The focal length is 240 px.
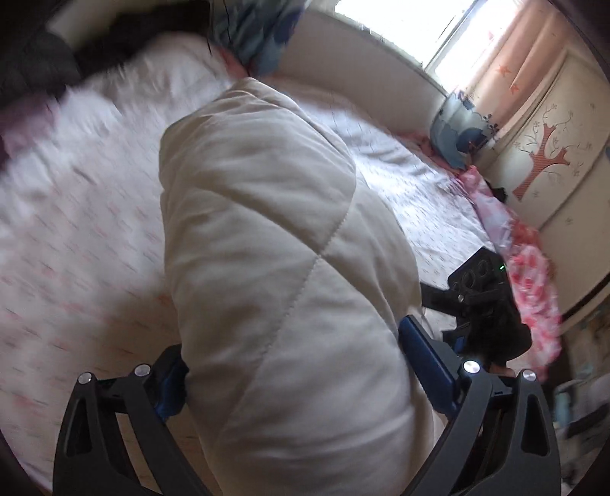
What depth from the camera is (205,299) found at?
78 millimetres

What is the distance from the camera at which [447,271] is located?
50.9 cm

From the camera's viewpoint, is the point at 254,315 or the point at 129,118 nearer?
the point at 254,315

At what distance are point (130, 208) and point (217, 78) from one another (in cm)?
59.1

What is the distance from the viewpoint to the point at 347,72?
31.99 inches

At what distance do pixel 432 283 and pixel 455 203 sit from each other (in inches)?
23.49

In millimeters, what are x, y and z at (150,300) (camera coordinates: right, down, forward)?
(-163, 49, 201)

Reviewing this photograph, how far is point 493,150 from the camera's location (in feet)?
3.879

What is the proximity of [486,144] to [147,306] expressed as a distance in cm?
184.4

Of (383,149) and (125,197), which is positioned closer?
(125,197)

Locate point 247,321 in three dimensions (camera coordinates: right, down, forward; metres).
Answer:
(-0.020, 0.023, 0.075)

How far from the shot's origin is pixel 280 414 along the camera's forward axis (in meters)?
0.065

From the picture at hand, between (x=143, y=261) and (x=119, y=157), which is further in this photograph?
(x=119, y=157)

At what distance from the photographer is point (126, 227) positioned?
230mm

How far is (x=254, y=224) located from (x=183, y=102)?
2.041 feet

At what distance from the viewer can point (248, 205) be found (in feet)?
0.300

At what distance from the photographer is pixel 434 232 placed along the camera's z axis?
0.607m
